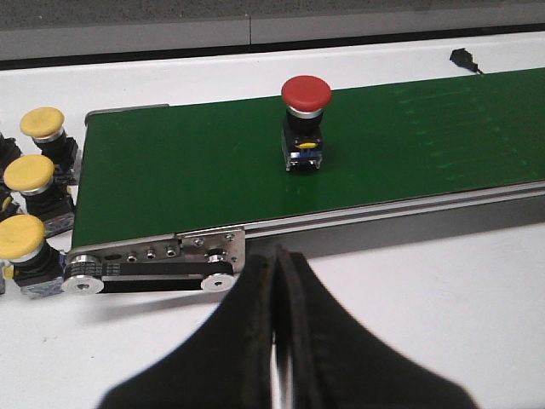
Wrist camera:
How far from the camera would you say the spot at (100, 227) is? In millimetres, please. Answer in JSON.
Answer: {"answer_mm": 320}
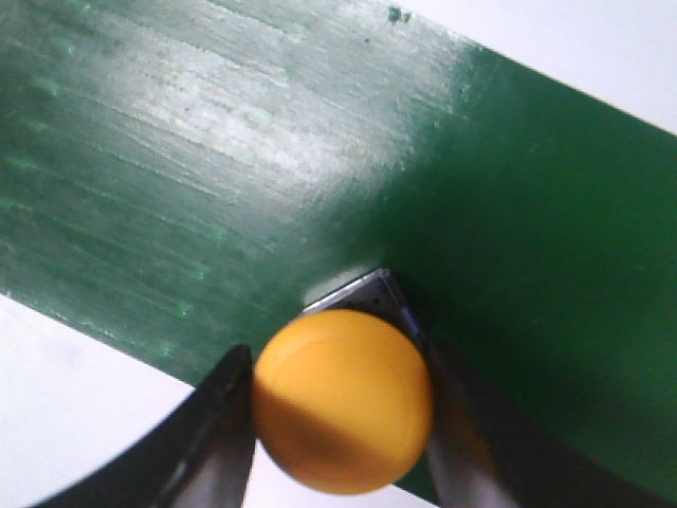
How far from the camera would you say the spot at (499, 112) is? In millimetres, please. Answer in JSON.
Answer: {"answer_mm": 172}
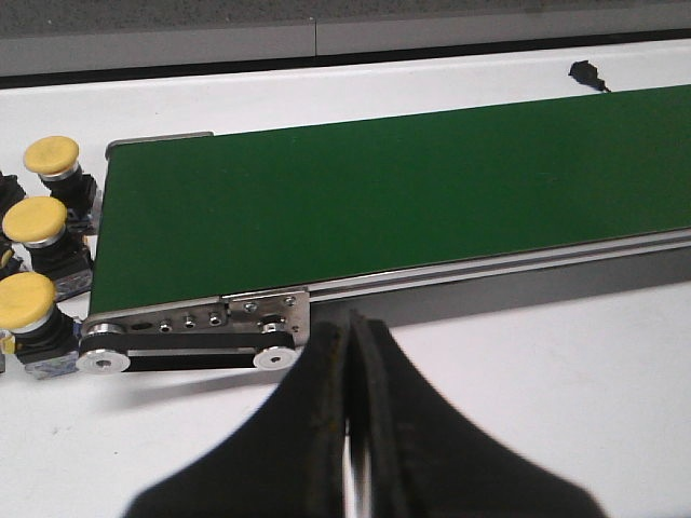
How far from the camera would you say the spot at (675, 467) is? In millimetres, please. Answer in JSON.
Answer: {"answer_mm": 328}
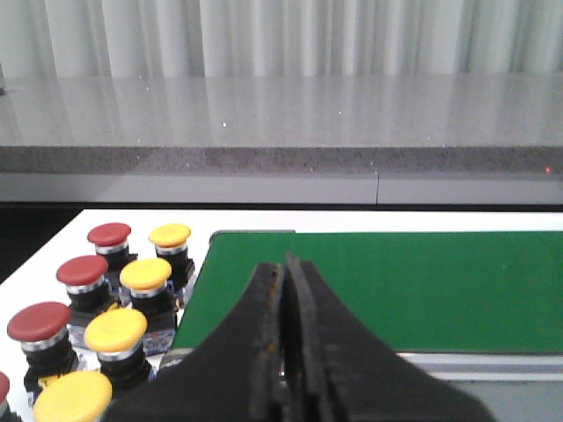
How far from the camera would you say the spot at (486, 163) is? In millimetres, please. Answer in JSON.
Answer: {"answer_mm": 551}
